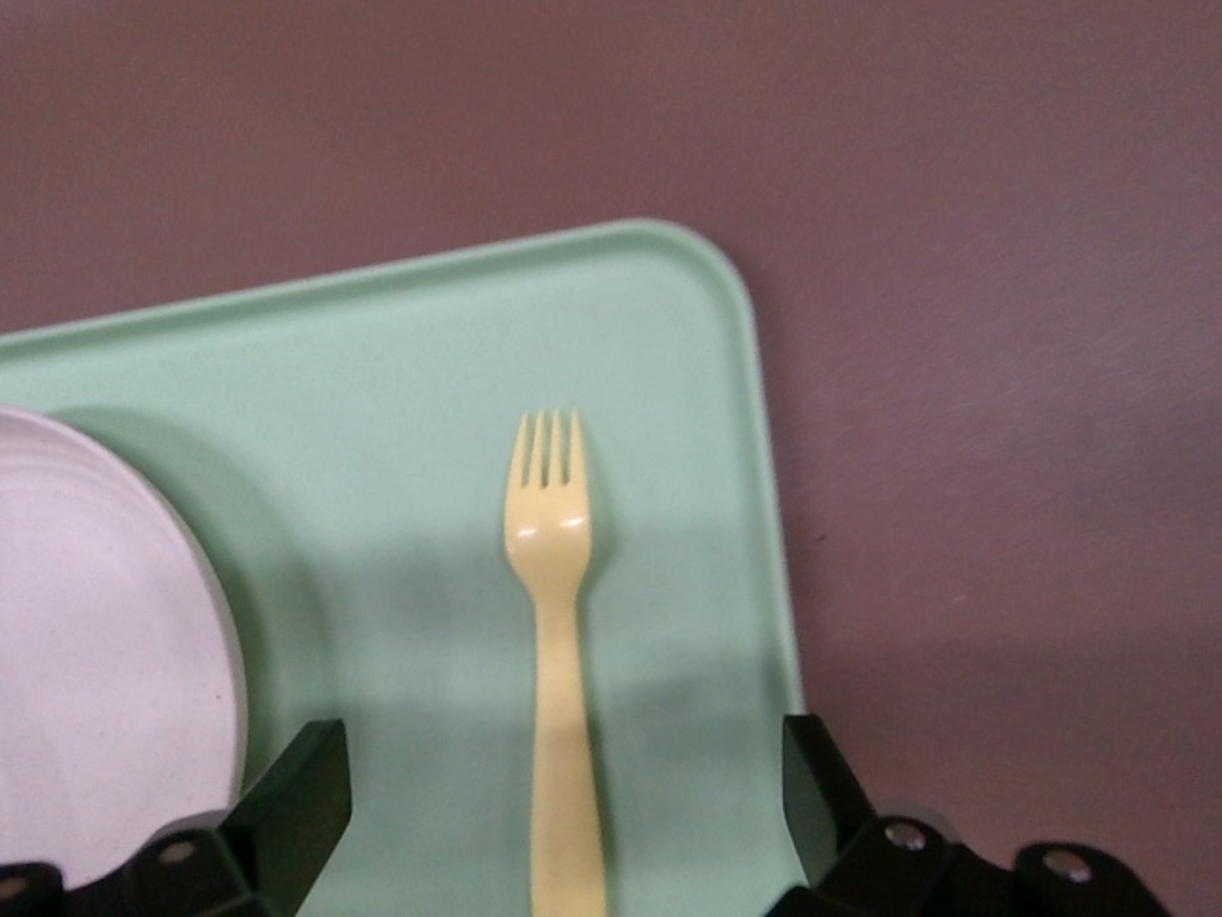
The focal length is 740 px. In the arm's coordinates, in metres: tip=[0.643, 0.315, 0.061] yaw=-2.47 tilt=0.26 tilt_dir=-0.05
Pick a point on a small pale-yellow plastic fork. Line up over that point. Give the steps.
Small pale-yellow plastic fork: at (545, 495)
Spot straight below the gripper: (613, 674)
Error right in the image ≈ -0.018 m
Error up in the image ≈ 0.053 m
Image right, in the arm's axes = (cos(yaw), sin(yaw)) = (cos(-2.47), sin(-2.47)) = (-0.783, -0.622)
Image up, in the arm's axes = (-sin(yaw), cos(yaw)) = (0.622, -0.783)
Move = error right * image right + error up * image up = -0.018 * (-0.783, -0.622) + 0.053 * (0.622, -0.783) = (0.047, -0.030) m
Target = tip + move = (0.643, 0.315) + (0.047, -0.030) = (0.690, 0.285) m
Distance to move = sqrt(0.047^2 + (-0.030)^2) = 0.056 m
Lined up already (within 0.02 m)? 0.056 >= 0.02, so no
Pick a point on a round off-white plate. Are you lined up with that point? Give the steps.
Round off-white plate: at (121, 660)
Spot straight below the gripper: (613, 674)
Error right in the image ≈ -0.164 m
Error up in the image ≈ 0.000 m
Image right, in the arm's axes = (cos(yaw), sin(yaw)) = (cos(-2.47), sin(-2.47)) = (-0.783, -0.622)
Image up, in the arm's axes = (-sin(yaw), cos(yaw)) = (0.622, -0.783)
Move = error right * image right + error up * image up = -0.164 * (-0.783, -0.622) + 0.000 * (0.622, -0.783) = (0.128, 0.102) m
Target = tip + move = (0.643, 0.315) + (0.128, 0.102) = (0.771, 0.417) m
Distance to move = sqrt(0.128^2 + 0.102^2) = 0.164 m
Lined up (within 0.02 m)? 0.164 >= 0.02, so no
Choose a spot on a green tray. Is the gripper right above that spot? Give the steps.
Green tray: at (325, 425)
Spot straight below the gripper: (613, 674)
Error right in the image ≈ -0.092 m
Error up in the image ≈ 0.077 m
Image right, in the arm's axes = (cos(yaw), sin(yaw)) = (cos(-2.47), sin(-2.47)) = (-0.783, -0.622)
Image up, in the arm's axes = (-sin(yaw), cos(yaw)) = (0.622, -0.783)
Move = error right * image right + error up * image up = -0.092 * (-0.783, -0.622) + 0.077 * (0.622, -0.783) = (0.120, -0.003) m
Target = tip + move = (0.643, 0.315) + (0.120, -0.003) = (0.763, 0.312) m
Distance to move = sqrt(0.120^2 + (-0.003)^2) = 0.120 m
Lined up (within 0.02 m)? 0.120 >= 0.02, so no
